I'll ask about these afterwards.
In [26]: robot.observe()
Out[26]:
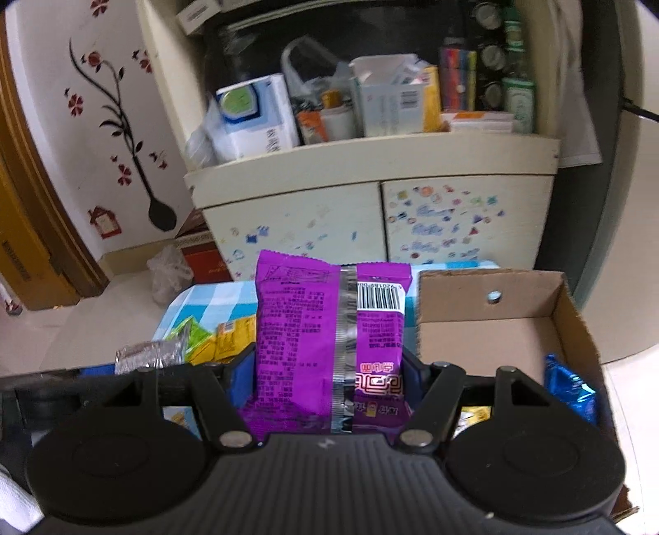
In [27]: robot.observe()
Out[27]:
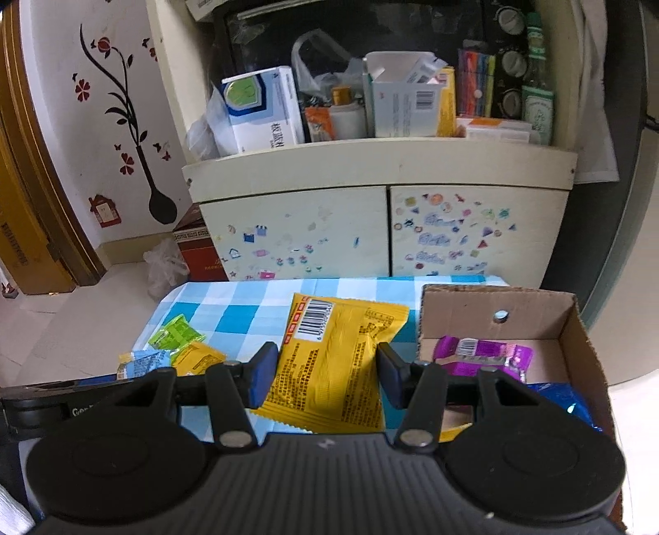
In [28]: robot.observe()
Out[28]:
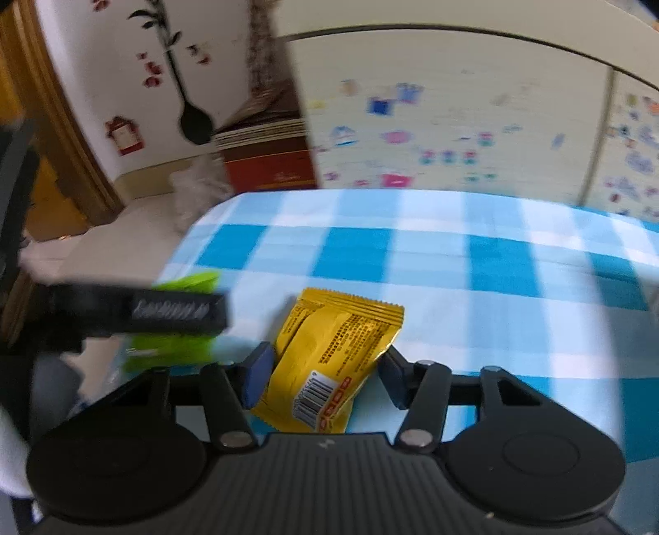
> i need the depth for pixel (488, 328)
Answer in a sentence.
Pixel (488, 328) sits about 162 millimetres away.
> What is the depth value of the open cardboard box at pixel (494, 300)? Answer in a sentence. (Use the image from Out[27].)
It's about 291 millimetres away.
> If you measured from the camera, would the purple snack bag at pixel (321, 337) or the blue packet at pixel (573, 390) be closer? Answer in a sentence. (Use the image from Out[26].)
The purple snack bag is nearer.
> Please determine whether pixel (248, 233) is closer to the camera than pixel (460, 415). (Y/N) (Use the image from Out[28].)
N.
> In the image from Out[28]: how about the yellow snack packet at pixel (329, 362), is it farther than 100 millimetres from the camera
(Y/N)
Y.
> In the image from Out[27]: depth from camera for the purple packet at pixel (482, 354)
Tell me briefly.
Maybe 269 millimetres.
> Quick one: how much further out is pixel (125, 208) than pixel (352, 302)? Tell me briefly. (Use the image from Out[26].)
About 859 millimetres further away.
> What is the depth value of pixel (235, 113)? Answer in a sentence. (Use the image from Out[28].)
I'd say 476 millimetres.
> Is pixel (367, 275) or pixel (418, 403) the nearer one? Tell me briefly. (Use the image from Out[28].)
Pixel (418, 403).
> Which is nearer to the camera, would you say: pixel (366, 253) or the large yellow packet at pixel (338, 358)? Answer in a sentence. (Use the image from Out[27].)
The large yellow packet at pixel (338, 358) is closer.
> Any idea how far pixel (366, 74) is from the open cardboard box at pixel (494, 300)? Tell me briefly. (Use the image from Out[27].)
About 283 millimetres, straight-line.
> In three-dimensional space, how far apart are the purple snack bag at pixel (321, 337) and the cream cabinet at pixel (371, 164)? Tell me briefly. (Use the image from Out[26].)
About 304 millimetres apart.
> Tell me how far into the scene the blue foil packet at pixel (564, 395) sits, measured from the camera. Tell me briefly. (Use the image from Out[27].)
Looks like 192 millimetres.
